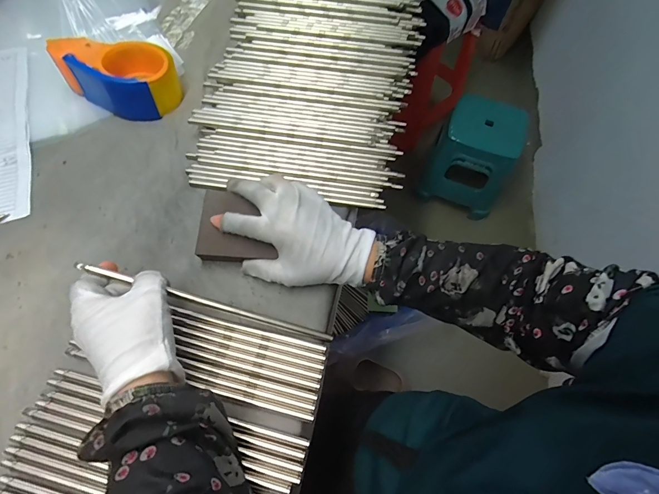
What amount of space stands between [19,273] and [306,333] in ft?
0.967

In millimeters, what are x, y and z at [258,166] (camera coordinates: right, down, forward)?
(-83, -95, 402)

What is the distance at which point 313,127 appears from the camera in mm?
422

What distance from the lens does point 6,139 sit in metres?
0.418

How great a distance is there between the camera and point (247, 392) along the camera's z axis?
0.957 ft

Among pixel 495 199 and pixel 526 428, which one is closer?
pixel 526 428

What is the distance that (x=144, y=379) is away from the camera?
0.220 m

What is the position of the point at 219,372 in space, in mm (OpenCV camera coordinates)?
(-96, 110, 298)

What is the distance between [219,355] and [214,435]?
0.083 meters

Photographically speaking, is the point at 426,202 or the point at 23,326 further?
the point at 426,202

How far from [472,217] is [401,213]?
0.271 meters

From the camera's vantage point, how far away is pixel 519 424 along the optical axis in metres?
0.251

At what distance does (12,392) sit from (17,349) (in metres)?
0.038

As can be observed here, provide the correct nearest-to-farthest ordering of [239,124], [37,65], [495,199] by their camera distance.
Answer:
[239,124] → [37,65] → [495,199]

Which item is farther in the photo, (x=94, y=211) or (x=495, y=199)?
(x=495, y=199)

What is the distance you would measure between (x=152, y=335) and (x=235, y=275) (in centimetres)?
11.9

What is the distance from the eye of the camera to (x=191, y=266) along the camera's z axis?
13.85 inches

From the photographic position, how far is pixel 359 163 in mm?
406

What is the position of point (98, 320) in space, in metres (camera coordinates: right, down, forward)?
(-0.161, 0.051, 0.237)

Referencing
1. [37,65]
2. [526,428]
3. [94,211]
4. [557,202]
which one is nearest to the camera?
[526,428]

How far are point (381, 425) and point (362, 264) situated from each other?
0.794 ft

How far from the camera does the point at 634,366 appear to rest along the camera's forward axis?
21.4cm

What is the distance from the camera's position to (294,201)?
0.321m
